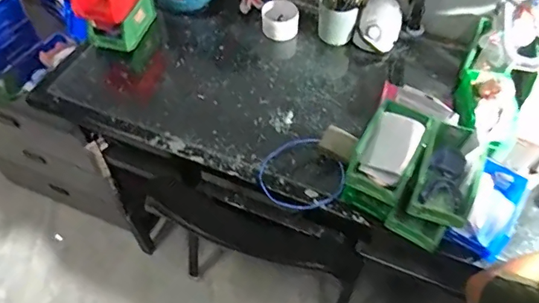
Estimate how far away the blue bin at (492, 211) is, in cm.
86.9
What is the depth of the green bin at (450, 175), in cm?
81.6
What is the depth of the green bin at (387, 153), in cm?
83.6
